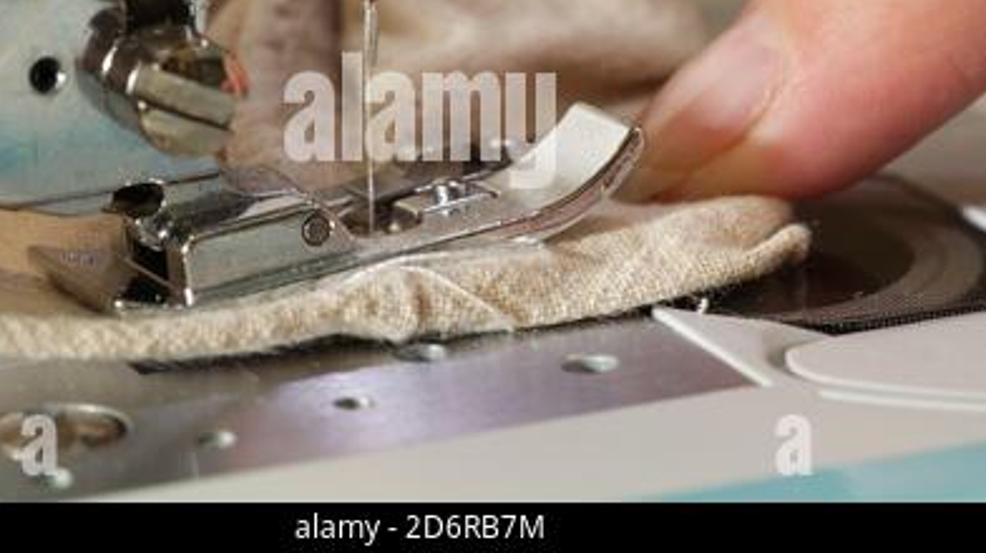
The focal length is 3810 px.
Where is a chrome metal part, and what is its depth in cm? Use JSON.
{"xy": [323, 232], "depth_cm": 22.1}
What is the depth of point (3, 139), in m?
0.21
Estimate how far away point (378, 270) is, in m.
0.22
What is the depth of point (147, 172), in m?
0.22
